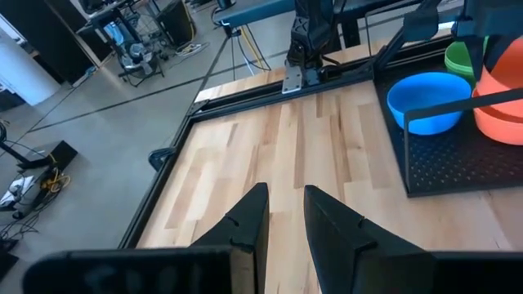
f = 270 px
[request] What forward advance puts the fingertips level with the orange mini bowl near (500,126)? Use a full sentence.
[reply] The fingertips would draw level with the orange mini bowl near (500,126) after a forward move of 0.256 m.
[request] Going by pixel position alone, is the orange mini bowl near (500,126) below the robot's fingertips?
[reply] No.
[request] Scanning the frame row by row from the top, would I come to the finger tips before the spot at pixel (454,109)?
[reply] No.
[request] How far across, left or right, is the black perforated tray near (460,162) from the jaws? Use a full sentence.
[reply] The arm's lateral step to align the jaws with the black perforated tray is 0.281 m right.
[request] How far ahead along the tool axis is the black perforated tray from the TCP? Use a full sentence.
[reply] Projected onto the approach axis, the distance from the fingertips to the black perforated tray comes to 0.264 m.
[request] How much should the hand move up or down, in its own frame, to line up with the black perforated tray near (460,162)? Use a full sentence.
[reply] The up/down move of the end effector in its own frame that lines it up with the black perforated tray near (460,162) is 0.096 m down.
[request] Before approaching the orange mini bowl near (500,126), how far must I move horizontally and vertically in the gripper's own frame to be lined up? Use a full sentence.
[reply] To line the gripper up with the orange mini bowl near (500,126) in its own frame, it should move 0.317 m right and 0.038 m down.
